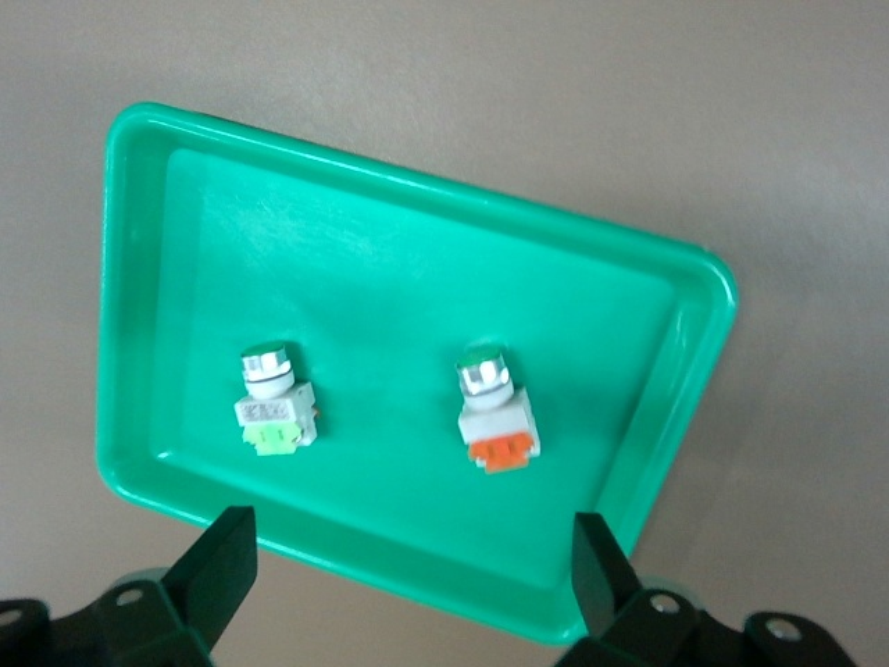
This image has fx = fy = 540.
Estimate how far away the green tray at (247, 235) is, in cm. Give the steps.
Physical size ~ 33.3 cm
Edges: (102, 302), (672, 459)
Size in the image = sqrt((672 - 102)**2 + (459 - 302)**2) = 591 px
Distance from the camera = focal length * physical size / size in the image = 540 * 33.3 / 591 = 30.4 cm
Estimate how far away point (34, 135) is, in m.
0.315
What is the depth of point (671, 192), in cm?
26.9
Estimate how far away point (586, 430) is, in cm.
31.3
